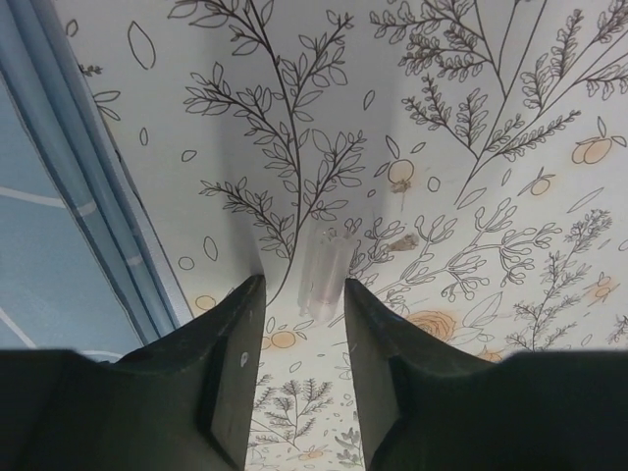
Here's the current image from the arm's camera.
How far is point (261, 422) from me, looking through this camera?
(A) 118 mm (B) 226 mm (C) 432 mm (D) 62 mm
(B) 226 mm
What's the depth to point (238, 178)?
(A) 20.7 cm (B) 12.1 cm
(B) 12.1 cm
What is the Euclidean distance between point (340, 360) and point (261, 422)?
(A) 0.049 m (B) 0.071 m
(B) 0.071 m
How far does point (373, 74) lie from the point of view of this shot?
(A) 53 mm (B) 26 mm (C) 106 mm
(C) 106 mm
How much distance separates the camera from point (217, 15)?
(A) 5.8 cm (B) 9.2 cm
(B) 9.2 cm
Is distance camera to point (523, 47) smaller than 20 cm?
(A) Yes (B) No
(A) Yes
